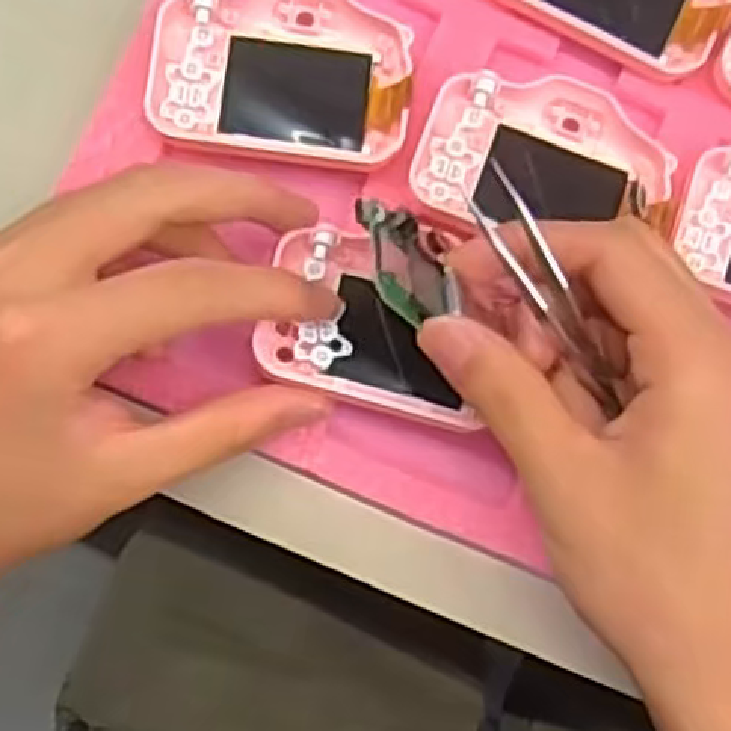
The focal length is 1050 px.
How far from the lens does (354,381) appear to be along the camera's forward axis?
0.336 m

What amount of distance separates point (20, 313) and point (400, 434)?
127mm

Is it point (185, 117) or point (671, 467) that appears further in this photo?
point (185, 117)

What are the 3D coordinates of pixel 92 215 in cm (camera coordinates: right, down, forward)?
(-7.6, -4.2, 30.2)

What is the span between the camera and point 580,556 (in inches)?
11.28

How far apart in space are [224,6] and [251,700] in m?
0.295

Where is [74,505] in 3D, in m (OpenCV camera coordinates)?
(-0.084, 0.041, 0.309)

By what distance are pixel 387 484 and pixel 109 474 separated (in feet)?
0.292

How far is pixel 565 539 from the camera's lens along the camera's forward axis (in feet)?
0.946

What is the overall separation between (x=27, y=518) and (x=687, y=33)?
27.1 cm

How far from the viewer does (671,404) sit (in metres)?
0.279

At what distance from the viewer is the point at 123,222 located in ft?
1.006

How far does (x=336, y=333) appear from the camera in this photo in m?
0.333

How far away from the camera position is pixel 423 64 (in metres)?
0.368

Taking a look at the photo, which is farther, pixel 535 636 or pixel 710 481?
pixel 535 636

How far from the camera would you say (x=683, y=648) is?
0.281 metres

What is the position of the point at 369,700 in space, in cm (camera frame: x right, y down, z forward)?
(0.2, 15.5, 48.1)

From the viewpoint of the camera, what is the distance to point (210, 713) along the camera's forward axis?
1.556 ft

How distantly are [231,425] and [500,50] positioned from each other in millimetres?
163

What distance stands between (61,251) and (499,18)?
17.4 centimetres
